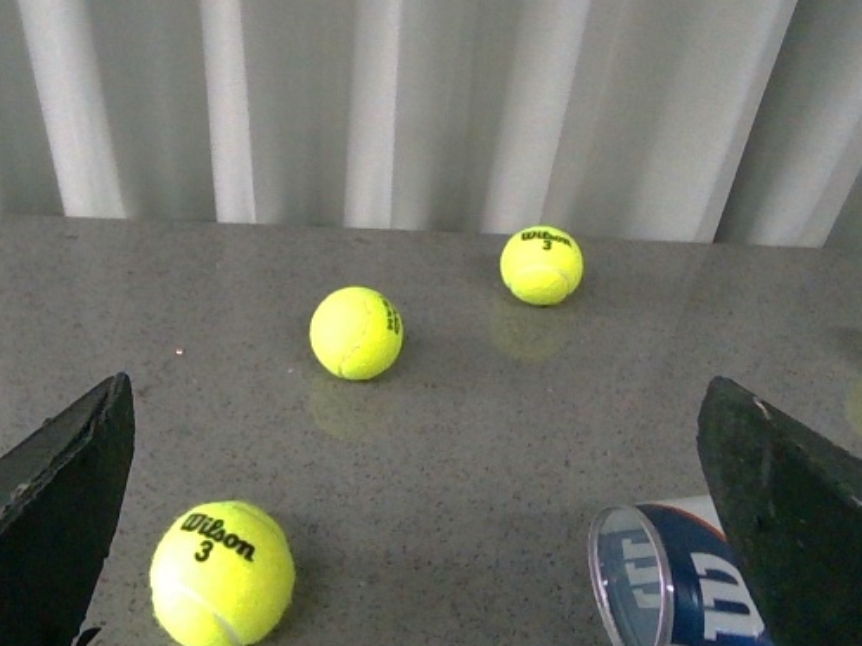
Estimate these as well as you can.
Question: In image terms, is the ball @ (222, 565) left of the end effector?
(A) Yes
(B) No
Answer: A

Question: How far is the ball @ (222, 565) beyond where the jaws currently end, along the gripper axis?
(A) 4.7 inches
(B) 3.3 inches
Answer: A

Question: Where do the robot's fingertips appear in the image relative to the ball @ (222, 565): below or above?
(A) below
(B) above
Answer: B

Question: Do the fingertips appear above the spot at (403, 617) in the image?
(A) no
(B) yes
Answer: B

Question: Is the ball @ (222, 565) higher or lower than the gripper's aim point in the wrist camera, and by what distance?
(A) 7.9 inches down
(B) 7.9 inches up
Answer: A

